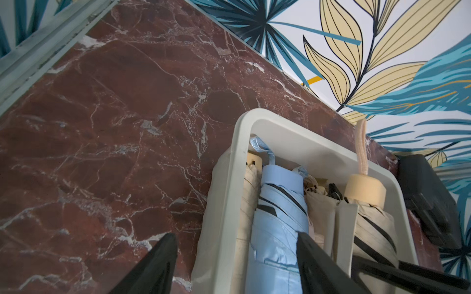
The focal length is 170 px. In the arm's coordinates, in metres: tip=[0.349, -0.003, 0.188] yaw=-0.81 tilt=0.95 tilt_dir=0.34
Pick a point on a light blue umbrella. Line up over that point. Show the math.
Light blue umbrella: pixel (278, 216)
Spot straight below the gripper: (213, 234)
Error right in the picture ~ 0.070 m
Error up in the picture ~ 0.011 m
Picture right, in the arm's axes = (cos(yaw), sin(yaw)) = (cos(-0.81), sin(-0.81)) = (0.689, -0.724)
Picture up, in the arm's axes = (-sin(yaw), cos(yaw)) = (0.724, 0.689)
Move = error right * picture right + error up * picture up = 0.070 * (0.689, -0.724) + 0.011 * (0.724, 0.689) = (0.056, -0.043) m
New position = tip + move = (0.349, -0.003) + (0.056, -0.043) = (0.405, -0.046) m
Length of the move = sqrt(0.056**2 + (-0.043)**2) = 0.071 m
Lined up already (within 0.02 m)? 0.071 >= 0.02, so no
